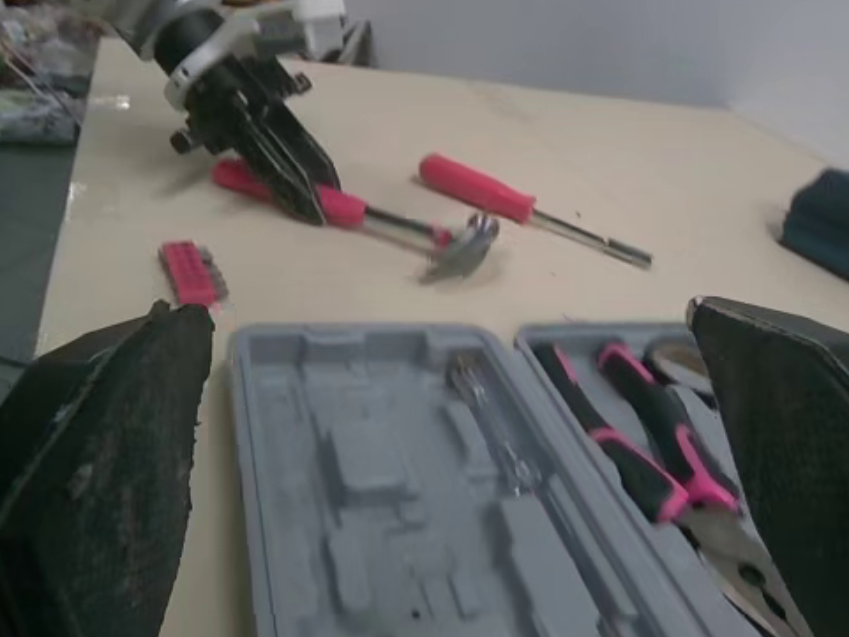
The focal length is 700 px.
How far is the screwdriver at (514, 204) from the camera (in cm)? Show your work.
Real size: about 17.1 cm
Opposite edges: (420, 164), (650, 263)
Apparent size = sqrt((650 - 420)^2 + (263 - 164)^2) = 250 px
Depth = focal length * real size / apparent size = 700 * 17.1 / 250 = 47.9 cm
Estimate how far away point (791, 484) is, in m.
0.077
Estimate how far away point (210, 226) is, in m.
0.387
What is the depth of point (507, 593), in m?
0.207
